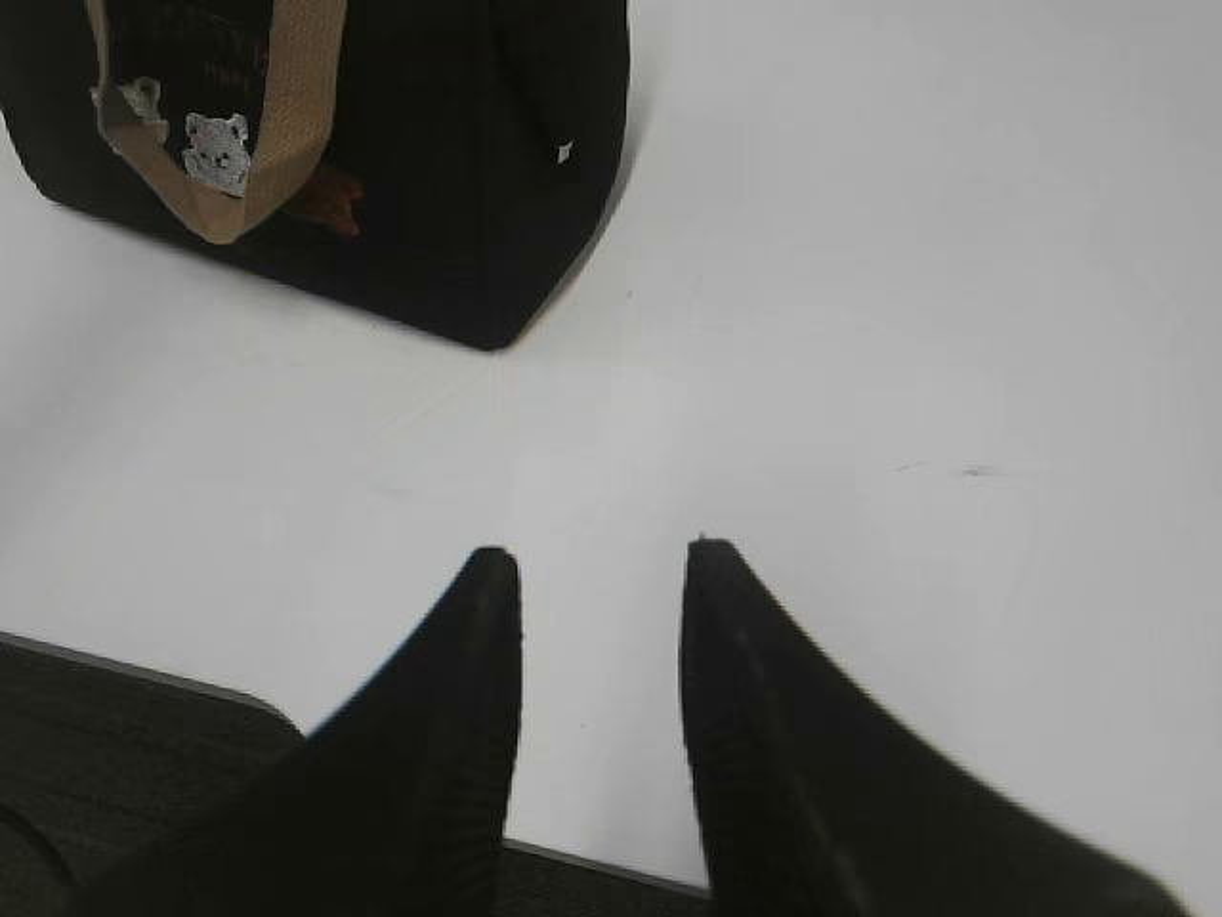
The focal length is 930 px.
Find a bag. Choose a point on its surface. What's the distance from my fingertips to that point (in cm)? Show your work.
Where the fingertips would meet: pixel (606, 620), depth ~ 12.1 cm
Bag: pixel (401, 161), depth ~ 35.2 cm
Ahead = object depth - fingertip depth = 35.2 - 12.1 = 23.1 cm
Right of the fingertips ~ -7.9 cm
Down from the fingertips ~ -12.4 cm
Straight-line distance = sqrt(ahead**2 + right**2 + down**2) = sqrt(23.1**2 + (-7.9)**2 + (-12.4)**2) = 27.4 cm
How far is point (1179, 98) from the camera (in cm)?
51.8
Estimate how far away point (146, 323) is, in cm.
42.2
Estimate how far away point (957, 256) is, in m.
0.45
